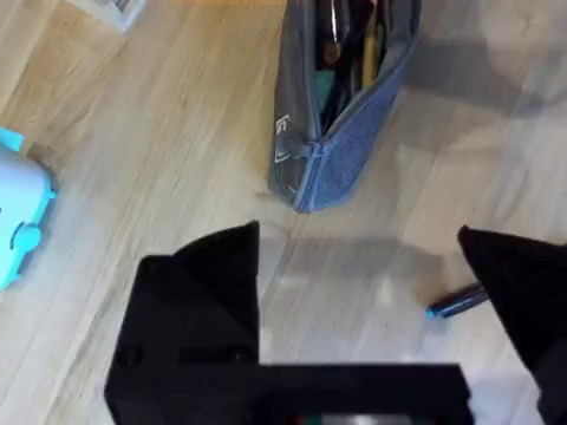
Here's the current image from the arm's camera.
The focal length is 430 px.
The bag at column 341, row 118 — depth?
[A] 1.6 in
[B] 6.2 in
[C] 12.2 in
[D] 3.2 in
C
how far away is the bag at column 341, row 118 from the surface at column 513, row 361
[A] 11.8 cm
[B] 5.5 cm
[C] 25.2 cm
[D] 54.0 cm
C
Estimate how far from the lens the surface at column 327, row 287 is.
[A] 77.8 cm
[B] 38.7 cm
B
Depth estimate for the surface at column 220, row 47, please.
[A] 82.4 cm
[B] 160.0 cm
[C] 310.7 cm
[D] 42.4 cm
D
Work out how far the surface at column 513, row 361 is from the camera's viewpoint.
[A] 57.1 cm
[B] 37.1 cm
B
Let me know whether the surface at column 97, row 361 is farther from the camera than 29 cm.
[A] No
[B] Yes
B
